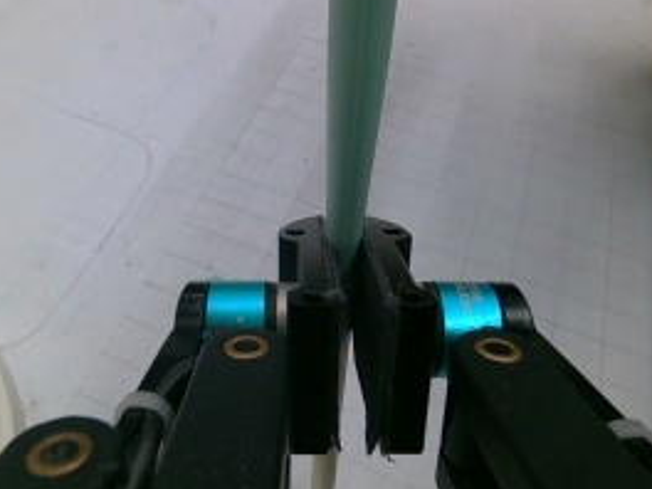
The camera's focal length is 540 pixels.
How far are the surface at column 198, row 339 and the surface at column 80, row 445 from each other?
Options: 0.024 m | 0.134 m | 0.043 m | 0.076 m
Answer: 0.024 m
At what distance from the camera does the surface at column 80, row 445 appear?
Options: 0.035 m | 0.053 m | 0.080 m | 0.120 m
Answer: 0.053 m
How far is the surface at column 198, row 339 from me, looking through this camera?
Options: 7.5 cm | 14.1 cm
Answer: 7.5 cm
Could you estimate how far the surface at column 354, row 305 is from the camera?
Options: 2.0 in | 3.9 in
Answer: 3.9 in
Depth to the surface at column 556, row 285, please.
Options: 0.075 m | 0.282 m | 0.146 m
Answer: 0.282 m
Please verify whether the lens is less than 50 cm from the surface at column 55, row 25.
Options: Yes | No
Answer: Yes
